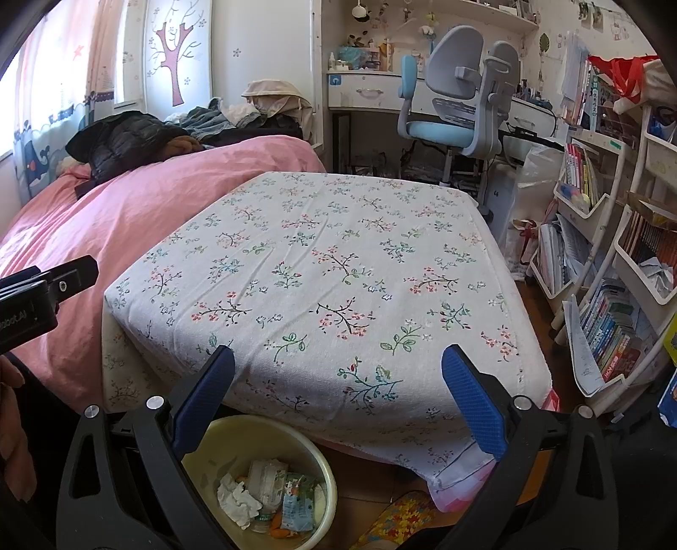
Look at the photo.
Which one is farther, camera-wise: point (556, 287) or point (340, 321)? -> Point (556, 287)
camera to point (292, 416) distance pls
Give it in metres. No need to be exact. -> 0.22 meters
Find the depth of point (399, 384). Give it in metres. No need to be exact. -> 0.17 meters
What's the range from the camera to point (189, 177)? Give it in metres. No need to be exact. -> 0.47 meters
